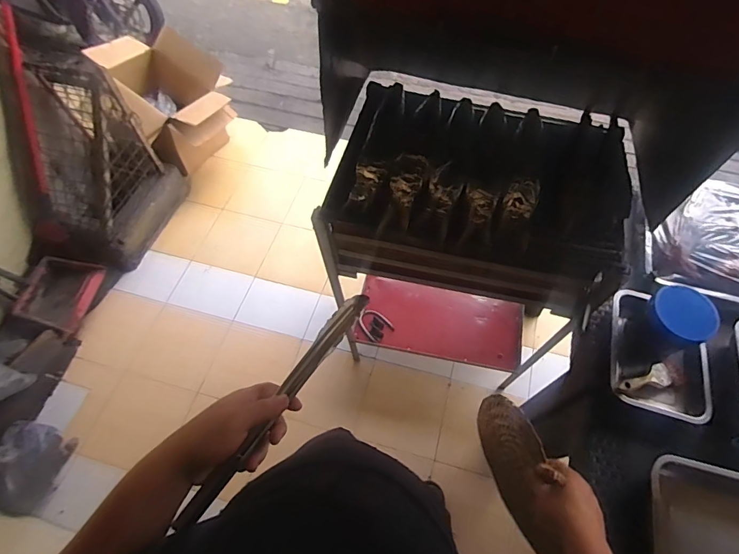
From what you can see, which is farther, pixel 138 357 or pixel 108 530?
pixel 138 357

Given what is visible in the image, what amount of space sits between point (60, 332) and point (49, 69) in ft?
2.990

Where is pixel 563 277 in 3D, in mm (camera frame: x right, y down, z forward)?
(387, 1, 813)

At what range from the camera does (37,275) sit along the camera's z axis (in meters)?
1.587

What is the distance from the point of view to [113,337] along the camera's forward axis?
1585 mm

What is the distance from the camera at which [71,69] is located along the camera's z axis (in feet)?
4.985

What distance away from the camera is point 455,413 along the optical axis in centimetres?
153.8

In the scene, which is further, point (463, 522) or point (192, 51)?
point (192, 51)

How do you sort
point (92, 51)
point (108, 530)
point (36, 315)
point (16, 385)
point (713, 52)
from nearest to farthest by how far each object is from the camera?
1. point (108, 530)
2. point (713, 52)
3. point (16, 385)
4. point (36, 315)
5. point (92, 51)

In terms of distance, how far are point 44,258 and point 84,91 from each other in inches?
24.65

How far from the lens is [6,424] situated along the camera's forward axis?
4.266 feet

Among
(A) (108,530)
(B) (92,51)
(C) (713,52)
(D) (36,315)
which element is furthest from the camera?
(B) (92,51)

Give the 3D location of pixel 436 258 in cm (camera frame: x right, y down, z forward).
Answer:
(14.2, -3.9, 86.2)

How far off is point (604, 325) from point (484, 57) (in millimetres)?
594

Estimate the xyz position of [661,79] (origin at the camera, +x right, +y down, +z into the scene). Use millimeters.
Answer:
(443, -298, 610)

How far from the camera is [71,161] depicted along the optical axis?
1637 mm

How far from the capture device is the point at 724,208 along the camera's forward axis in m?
0.951

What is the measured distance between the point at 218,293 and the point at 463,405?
1.063 metres

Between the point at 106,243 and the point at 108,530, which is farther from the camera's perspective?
the point at 106,243

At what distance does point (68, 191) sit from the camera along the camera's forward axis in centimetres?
167.7

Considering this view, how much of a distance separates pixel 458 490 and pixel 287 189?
1.504 metres

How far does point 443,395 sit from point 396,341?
1.030ft

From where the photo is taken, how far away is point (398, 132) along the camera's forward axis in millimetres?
875
